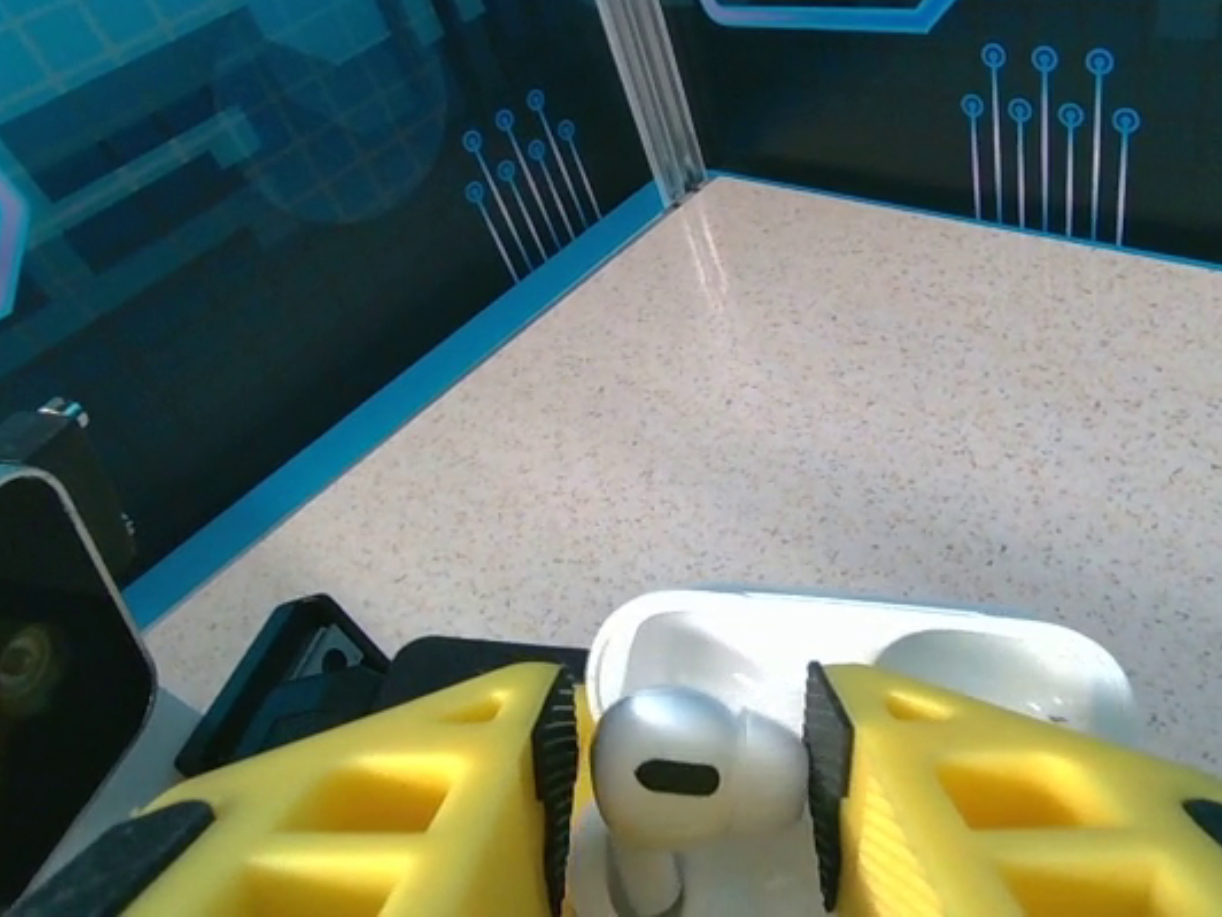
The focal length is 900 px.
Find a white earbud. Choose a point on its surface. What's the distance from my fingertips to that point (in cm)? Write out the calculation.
Where the fingertips would meet: at (689, 708), depth ≈ 9.3 cm
White earbud: at (690, 773), depth ≈ 8.7 cm
Ahead = object depth − fingertip depth = 8.7 − 9.3 = -0.6 cm
Right of the fingertips ≈ 0.0 cm
Down from the fingertips ≈ 0.4 cm
Total distance = √(ahead² + right² + down²) = √((-0.6)² + 0.0² + 0.4²) = 0.7 cm
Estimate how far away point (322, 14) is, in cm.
64.7
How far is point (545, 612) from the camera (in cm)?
51.7
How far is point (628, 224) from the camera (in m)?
0.867
